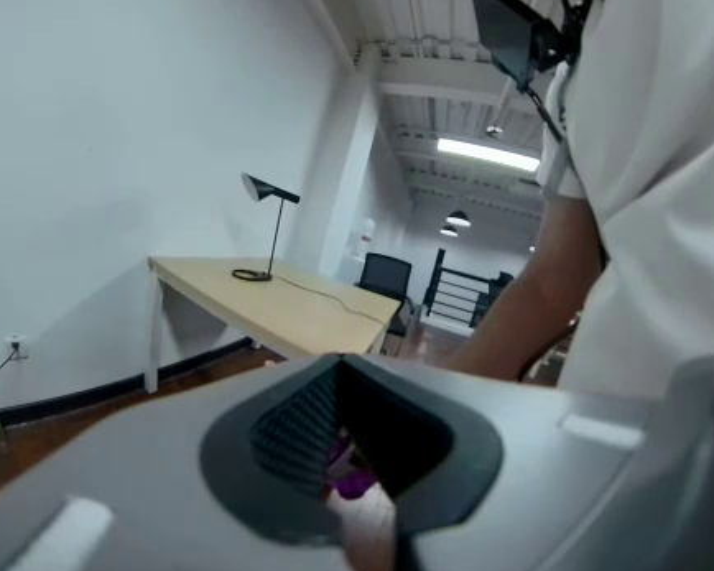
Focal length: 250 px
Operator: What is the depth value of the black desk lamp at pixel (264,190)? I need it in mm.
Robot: 999 millimeters
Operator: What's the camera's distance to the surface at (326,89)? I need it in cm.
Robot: 161.8 centimeters
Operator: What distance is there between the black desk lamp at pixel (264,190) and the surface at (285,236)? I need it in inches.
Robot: 35.2 inches
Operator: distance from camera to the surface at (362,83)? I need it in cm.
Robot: 176.6 centimeters
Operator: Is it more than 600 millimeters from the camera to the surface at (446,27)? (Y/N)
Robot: Y
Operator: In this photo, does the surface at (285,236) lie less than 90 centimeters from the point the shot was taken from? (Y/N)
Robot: N
